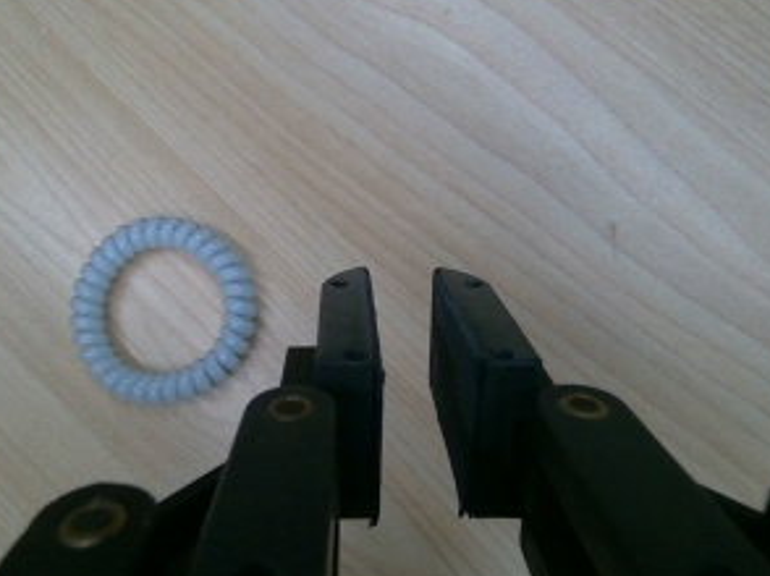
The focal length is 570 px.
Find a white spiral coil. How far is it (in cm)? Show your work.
Location: (134, 386)
Opposite edges: (72, 311), (255, 311)
Span in pixels = 255 − 72 = 183 px
Actual span ≈ 5.2 cm
Distance = focal length × actual span ÷ span in pixels = 570 × 5.2 ÷ 183 = 16.2 cm
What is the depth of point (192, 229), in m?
0.157
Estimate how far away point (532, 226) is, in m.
0.154
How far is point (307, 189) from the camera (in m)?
0.160
